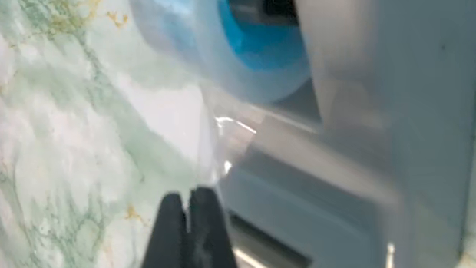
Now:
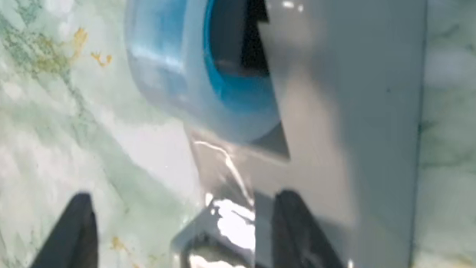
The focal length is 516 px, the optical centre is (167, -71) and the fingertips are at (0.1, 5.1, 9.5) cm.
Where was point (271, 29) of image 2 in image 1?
out of view
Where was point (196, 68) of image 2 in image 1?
[209, 17]
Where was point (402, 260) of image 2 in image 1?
[450, 247]
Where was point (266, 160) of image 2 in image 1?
[292, 124]
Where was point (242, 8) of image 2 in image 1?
out of view
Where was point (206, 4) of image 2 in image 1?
out of view
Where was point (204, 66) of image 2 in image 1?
[218, 14]
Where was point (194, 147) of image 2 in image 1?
[212, 112]
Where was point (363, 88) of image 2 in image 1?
[411, 44]
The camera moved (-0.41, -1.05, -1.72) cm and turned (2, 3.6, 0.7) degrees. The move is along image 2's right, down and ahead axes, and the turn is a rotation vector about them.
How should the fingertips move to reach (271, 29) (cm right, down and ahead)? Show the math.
Match in image 1: out of view, so can't triangulate
Estimated depth ≈ 10.2 cm
Right of the camera ≈ 2.0 cm
Down from the camera ≈ 1.8 cm
Offset = (right, down, depth) - fingertips = (2.0, 1.8, 10.2) - (0.1, 5.1, 9.5) = (1.9, -3.3, 0.7) cm
Is that point where the fingertips would close? no
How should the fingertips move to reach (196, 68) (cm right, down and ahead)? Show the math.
Match in image 1: (209, 17)
Lens distortion: small, but non-square pixels can throw off triangulation
Estimated depth ≈ 10.1 cm
Right of the camera ≈ 0.6 cm
Down from the camera ≈ 2.5 cm
Offset = (right, down, depth) - fingertips = (0.6, 2.5, 10.1) - (0.1, 5.1, 9.5) = (0.5, -2.6, 0.6) cm
Is that point where the fingertips would close? no
